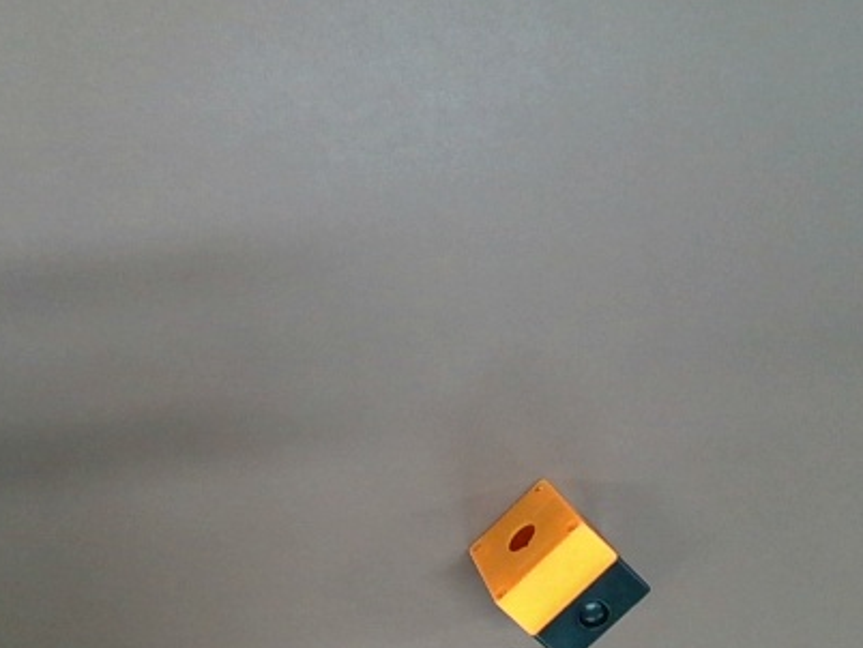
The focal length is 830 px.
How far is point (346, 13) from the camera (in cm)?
48.0
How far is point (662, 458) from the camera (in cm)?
55.5
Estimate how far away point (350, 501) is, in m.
0.550
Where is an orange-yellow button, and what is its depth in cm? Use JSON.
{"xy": [539, 556], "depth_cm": 49.3}
